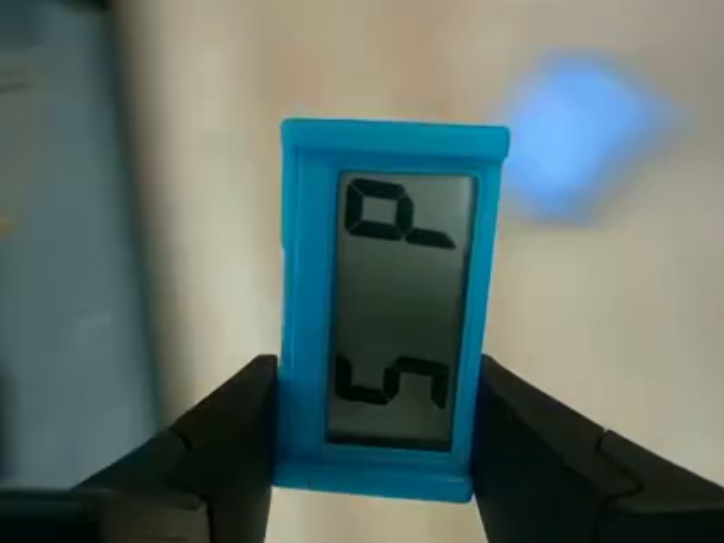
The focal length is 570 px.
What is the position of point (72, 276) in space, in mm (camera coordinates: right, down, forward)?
(-1083, 19, 2039)

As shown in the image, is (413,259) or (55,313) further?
(55,313)

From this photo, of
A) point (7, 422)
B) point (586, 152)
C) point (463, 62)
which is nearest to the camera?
point (586, 152)

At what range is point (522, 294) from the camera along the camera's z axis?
0.256 meters

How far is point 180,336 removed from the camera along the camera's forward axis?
1.271 ft

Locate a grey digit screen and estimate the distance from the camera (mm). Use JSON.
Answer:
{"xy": [396, 303], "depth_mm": 89}

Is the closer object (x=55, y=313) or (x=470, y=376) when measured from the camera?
(x=470, y=376)

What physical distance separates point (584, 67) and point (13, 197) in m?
2.663

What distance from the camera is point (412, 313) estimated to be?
8.9cm

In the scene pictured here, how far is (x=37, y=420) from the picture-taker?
2164 mm

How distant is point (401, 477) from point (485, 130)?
54mm

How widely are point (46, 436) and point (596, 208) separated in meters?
2.410

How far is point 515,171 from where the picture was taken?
23.3cm

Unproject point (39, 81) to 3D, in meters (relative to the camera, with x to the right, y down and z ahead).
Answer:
(-1.320, -0.779, 2.222)

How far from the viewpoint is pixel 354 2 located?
315 millimetres

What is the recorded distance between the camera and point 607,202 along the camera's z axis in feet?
0.782

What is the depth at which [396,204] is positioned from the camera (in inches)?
3.40

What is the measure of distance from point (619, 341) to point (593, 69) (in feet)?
0.344
